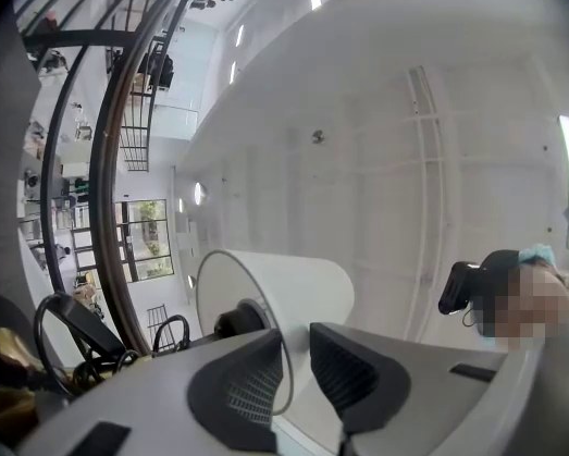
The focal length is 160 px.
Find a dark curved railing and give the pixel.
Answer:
[106,187]

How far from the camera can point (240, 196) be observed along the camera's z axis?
426.0 cm

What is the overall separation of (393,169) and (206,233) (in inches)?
242.70

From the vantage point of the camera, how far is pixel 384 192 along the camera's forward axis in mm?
1907

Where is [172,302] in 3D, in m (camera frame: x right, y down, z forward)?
(-4.301, 2.717, 5.166)

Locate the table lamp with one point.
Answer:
[242, 320]

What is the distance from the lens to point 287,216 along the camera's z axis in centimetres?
325.4

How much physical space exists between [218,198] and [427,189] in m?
5.020

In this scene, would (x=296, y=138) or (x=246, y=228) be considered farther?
(x=246, y=228)

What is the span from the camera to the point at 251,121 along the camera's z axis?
9.574 ft

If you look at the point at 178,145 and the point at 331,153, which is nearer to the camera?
the point at 331,153

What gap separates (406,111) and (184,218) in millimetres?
6125

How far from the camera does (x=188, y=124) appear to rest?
368.6 centimetres

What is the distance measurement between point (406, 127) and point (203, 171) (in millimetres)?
5184

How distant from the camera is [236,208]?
14.570 ft

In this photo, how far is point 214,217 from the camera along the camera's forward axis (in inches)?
205.86

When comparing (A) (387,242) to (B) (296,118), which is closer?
(A) (387,242)

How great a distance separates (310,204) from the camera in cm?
282.3

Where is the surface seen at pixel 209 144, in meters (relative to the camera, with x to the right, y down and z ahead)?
(-1.795, -2.043, 3.602)
